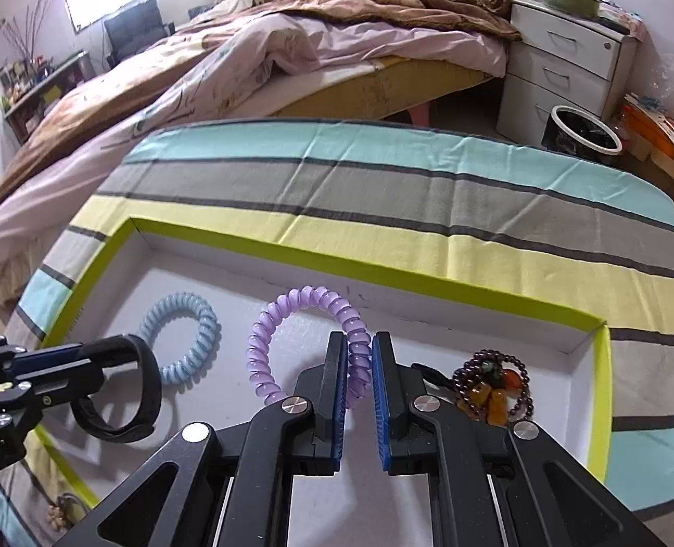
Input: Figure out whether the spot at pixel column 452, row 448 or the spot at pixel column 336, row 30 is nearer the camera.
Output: spot at pixel column 452, row 448
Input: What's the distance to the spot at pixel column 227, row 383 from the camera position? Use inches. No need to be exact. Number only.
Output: 6
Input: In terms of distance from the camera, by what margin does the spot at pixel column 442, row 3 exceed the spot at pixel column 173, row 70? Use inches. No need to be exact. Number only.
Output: 6
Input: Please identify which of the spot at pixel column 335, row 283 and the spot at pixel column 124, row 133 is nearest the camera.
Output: spot at pixel column 335, row 283
